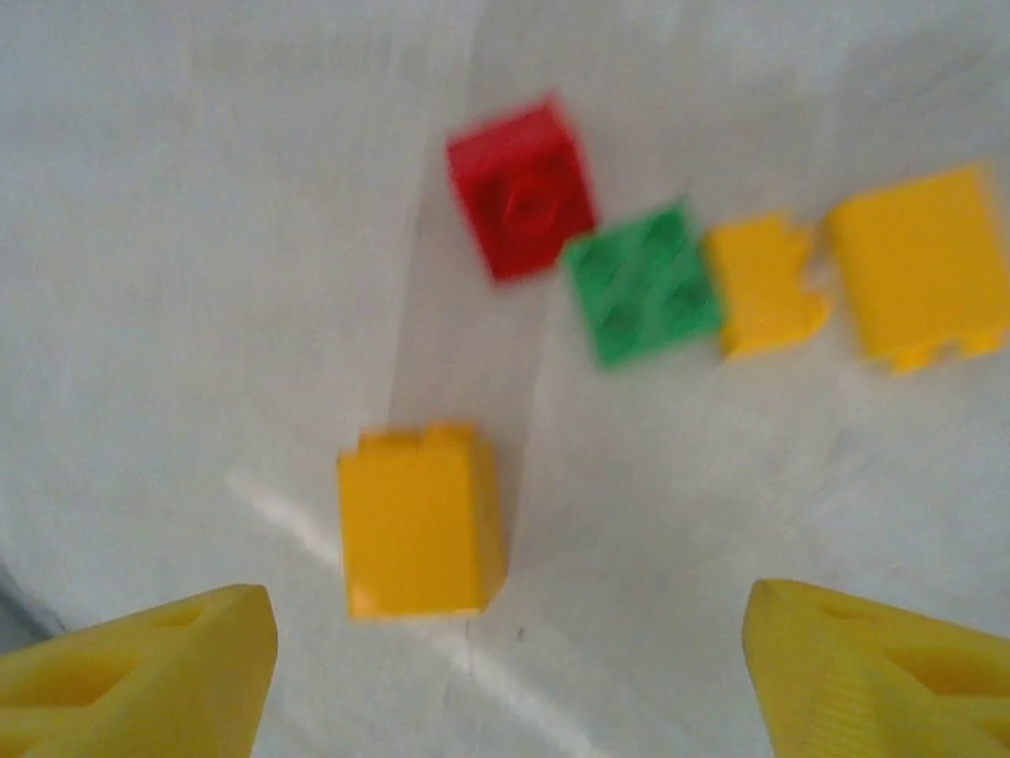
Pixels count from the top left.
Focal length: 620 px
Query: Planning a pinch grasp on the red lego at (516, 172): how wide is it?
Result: I'd estimate 1.2 inches.
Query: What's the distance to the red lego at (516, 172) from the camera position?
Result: Its depth is about 5.8 inches.
